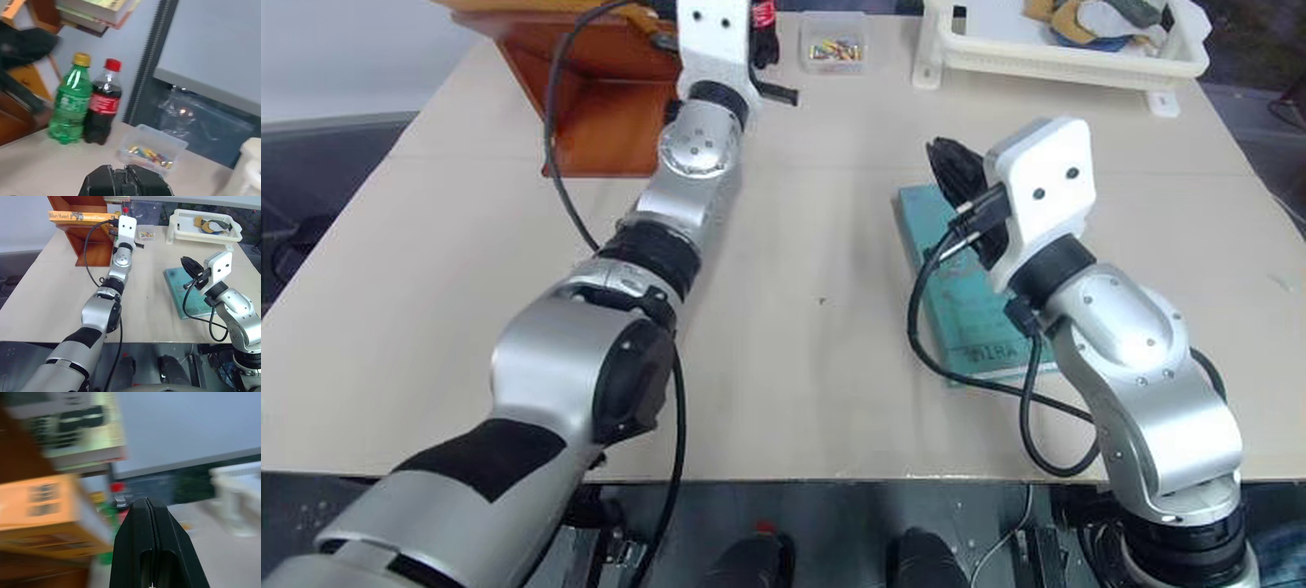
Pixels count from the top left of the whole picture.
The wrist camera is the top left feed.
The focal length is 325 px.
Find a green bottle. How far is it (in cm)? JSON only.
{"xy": [70, 98], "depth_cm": 55.2}
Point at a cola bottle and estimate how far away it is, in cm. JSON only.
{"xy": [105, 102], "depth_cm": 58.1}
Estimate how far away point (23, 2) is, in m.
0.29
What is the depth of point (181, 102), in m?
1.01
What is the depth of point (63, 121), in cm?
57.1
